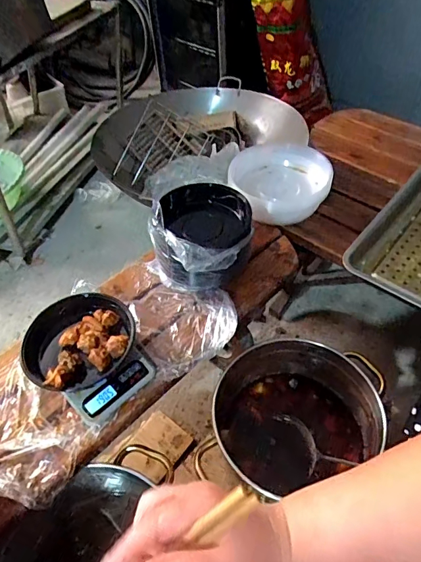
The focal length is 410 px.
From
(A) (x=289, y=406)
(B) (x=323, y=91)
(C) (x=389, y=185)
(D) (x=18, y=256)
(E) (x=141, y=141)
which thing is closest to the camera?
(A) (x=289, y=406)

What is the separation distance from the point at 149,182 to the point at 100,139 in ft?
1.122

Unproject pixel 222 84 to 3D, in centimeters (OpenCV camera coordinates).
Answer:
(5.3, -90.7, 191.4)

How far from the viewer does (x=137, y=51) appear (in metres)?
2.146

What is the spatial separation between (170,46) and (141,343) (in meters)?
1.909

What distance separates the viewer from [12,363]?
0.792 meters

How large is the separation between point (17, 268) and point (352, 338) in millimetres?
1202

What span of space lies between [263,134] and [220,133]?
281 millimetres

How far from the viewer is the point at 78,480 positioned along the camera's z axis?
0.791 metres

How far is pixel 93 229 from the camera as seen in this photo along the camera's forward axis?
1714mm

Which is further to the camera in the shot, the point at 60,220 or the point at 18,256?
the point at 60,220

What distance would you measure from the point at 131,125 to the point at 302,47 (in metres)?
0.746

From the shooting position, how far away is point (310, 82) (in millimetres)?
1774

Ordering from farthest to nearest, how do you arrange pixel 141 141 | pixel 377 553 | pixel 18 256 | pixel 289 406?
pixel 141 141, pixel 18 256, pixel 289 406, pixel 377 553

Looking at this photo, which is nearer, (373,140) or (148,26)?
(373,140)

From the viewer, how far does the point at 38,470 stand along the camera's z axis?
67.8 centimetres

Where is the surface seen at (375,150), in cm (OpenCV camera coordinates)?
(49.4, -39.2, 124.2)

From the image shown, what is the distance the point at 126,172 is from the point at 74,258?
0.408 metres

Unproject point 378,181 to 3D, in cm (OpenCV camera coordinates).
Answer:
(47.3, -28.0, 116.5)

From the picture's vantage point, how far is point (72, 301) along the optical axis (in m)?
0.798

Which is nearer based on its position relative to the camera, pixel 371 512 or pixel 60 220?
pixel 371 512

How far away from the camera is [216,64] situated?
191.2 centimetres

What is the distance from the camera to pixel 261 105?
1750 millimetres
